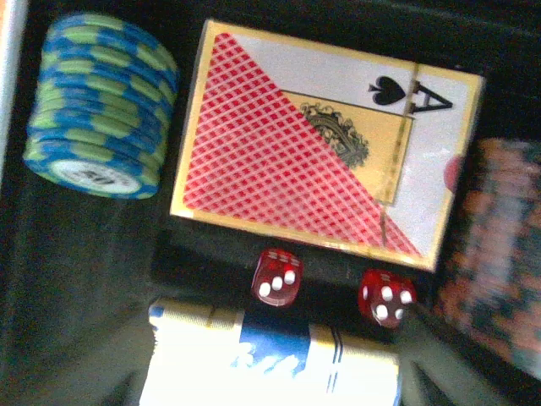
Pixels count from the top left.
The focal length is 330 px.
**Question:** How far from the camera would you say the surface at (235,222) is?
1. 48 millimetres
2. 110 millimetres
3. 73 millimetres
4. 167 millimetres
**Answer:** 2

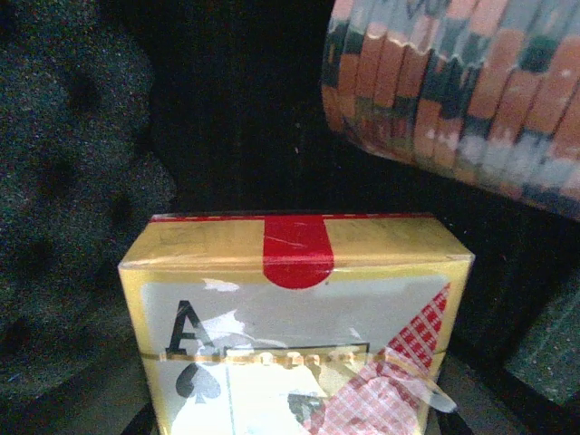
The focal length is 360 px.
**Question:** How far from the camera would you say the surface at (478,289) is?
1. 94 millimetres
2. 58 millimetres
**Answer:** 1

